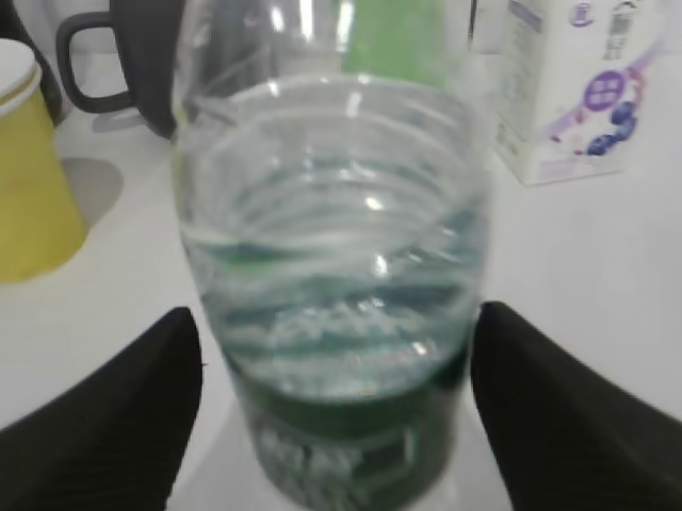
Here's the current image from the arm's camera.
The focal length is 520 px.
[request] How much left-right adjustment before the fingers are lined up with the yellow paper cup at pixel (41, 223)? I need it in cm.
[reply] 12.3 centimeters to the left
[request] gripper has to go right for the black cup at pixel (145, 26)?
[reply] no
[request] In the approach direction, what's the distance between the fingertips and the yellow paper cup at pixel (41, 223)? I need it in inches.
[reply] roughly 4.3 inches
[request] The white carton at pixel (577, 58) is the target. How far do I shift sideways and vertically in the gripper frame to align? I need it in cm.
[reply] 10.1 centimeters to the right, then 5.0 centimeters up
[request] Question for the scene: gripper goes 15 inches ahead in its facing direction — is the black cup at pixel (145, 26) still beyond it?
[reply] no
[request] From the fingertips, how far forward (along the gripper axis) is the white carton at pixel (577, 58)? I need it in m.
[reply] roughly 0.127 meters
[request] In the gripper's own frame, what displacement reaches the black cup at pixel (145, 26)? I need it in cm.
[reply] 9.3 centimeters to the left, then 6.0 centimeters up, then 18.9 centimeters forward
